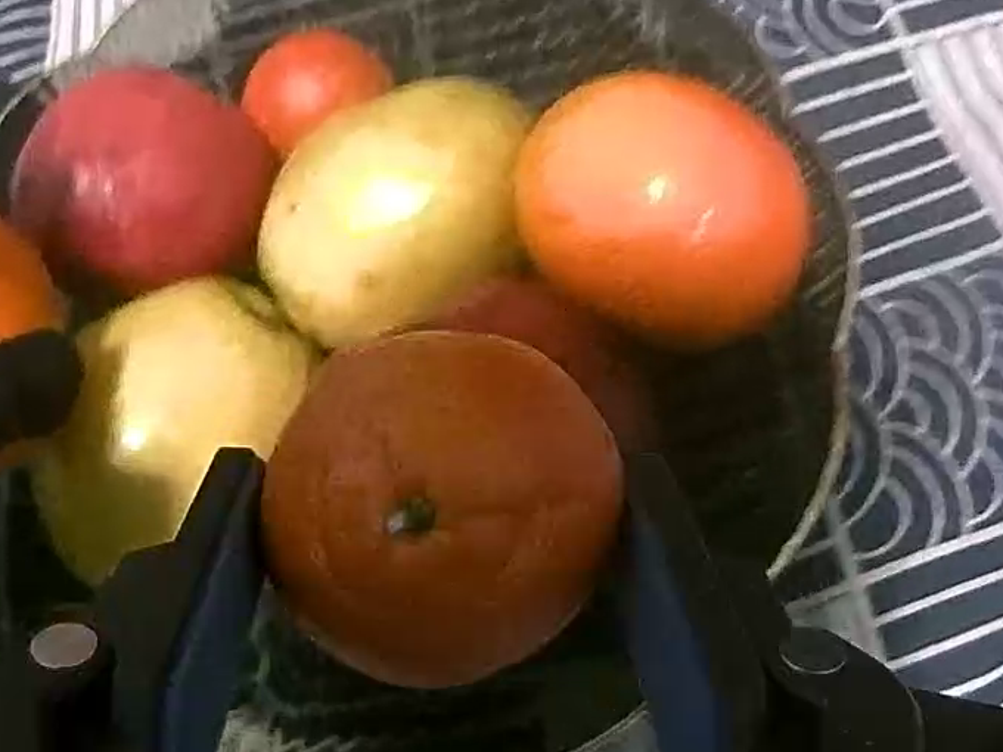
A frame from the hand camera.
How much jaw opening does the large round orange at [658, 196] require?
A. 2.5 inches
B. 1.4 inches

A

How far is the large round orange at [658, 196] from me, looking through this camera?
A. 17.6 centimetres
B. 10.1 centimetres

A

